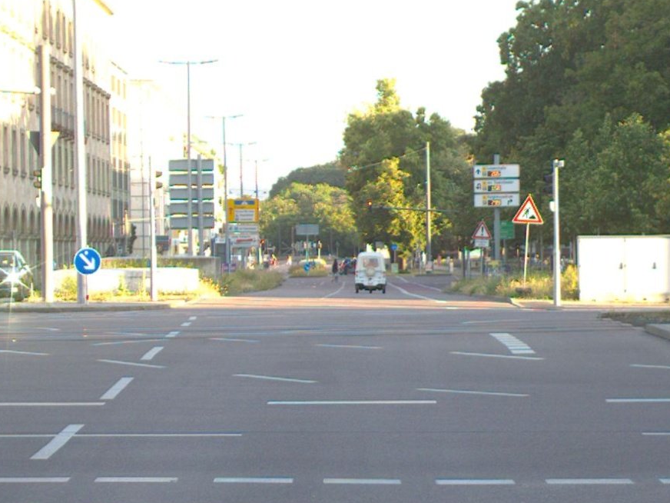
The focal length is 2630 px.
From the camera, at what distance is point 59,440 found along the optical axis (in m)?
19.2

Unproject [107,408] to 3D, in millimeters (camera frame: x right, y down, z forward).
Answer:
(-1943, 1330, 22540)

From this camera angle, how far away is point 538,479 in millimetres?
16650

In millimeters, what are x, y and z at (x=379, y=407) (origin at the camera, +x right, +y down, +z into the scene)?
(380, 1315, 22416)

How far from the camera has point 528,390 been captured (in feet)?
80.1

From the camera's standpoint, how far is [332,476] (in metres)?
16.8

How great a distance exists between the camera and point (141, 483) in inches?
641

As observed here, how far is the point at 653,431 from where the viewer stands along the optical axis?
20.0 m

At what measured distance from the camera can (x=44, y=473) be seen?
16.9 metres

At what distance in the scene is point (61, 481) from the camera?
16347mm

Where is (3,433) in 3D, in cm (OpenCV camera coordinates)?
(-250, 136, 1986)

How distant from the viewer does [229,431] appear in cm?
1997
